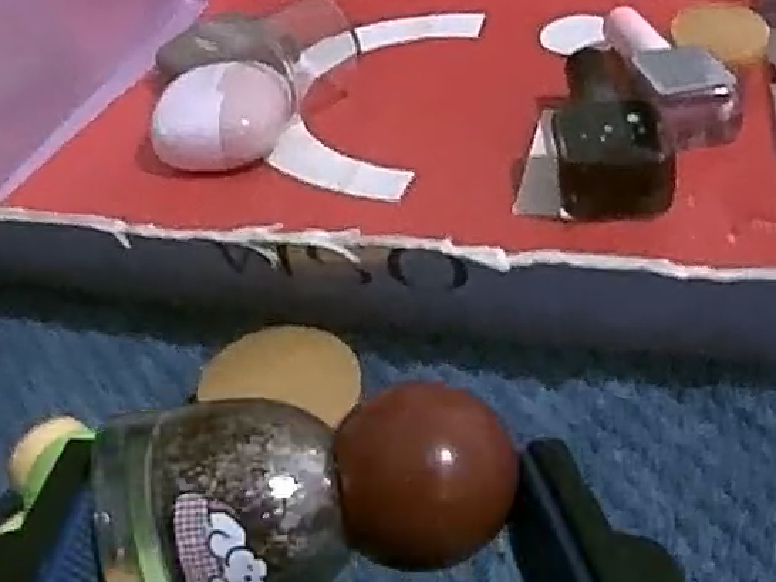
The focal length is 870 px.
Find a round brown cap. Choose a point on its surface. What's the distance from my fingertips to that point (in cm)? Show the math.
Where the fingertips would meet: at (319, 477), depth ≈ 12.9 cm
Round brown cap: at (432, 477), depth ≈ 10.3 cm
Forward = object depth - fingertip depth = 10.3 - 12.9 = -2.6 cm
Right of the fingertips ≈ 1.4 cm
Down from the fingertips ≈ -0.7 cm
Distance = √(forward² + right² + down²) = √((-2.6)² + 1.4² + (-0.7)²) = 3.0 cm
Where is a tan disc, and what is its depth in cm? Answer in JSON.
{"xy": [279, 374], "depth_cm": 19.6}
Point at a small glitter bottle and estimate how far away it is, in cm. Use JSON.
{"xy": [219, 517], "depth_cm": 10.1}
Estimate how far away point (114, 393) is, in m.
0.220
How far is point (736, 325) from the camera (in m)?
0.178
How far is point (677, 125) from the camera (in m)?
0.258
